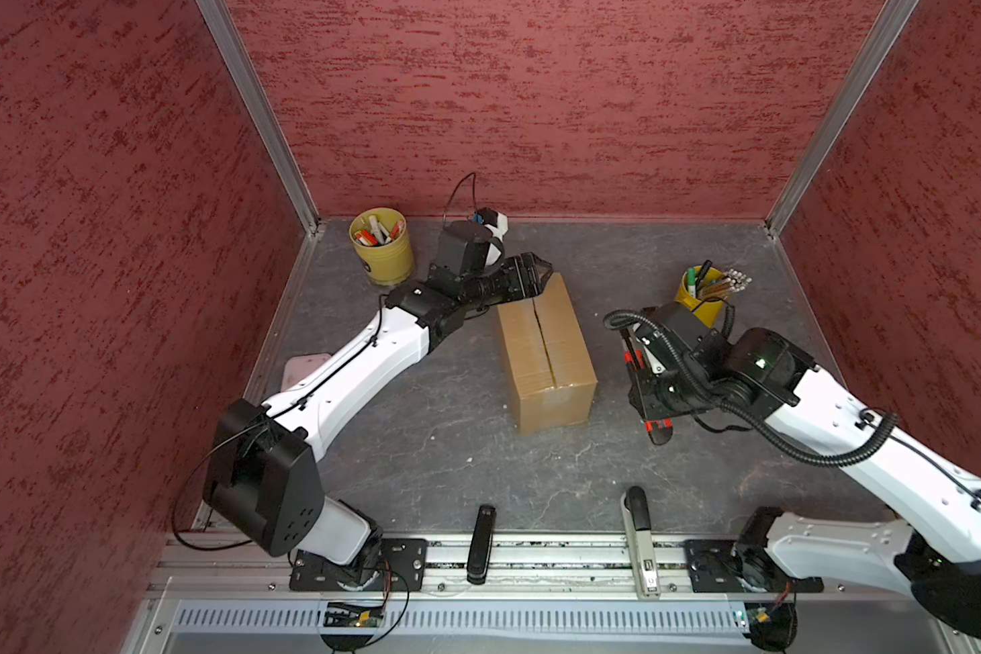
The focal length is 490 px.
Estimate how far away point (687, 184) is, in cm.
117.7
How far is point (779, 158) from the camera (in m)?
1.128
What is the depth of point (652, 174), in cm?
115.7
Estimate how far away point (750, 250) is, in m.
1.185
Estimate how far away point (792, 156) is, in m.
1.124
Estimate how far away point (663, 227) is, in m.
1.235
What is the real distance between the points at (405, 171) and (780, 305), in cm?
90.7
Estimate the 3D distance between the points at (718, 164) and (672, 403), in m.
0.717
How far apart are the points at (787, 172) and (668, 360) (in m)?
0.838
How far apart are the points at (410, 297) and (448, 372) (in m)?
0.411
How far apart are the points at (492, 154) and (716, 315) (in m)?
0.595
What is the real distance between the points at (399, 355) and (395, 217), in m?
0.554
